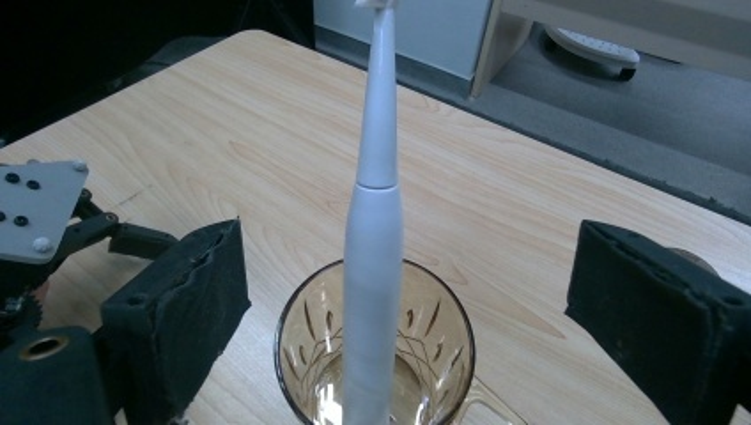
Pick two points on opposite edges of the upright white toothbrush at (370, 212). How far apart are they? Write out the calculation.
Actual size ≈ 1.9 cm
Opposite edges: (350, 212), (401, 212)
Size in the image = 401 - 350 = 51 px
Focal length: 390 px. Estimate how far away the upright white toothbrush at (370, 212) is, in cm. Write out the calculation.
Distance = focal length × actual size / size in the image = 390 × 1.9 / 51 = 14.5 cm
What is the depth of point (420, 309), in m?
0.19
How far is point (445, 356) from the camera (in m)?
0.18
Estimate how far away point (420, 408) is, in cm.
21.6
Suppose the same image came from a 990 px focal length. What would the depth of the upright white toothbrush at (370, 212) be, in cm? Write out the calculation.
Distance = focal length × actual size / size in the image = 990 × 1.9 / 51 = 36.9 cm
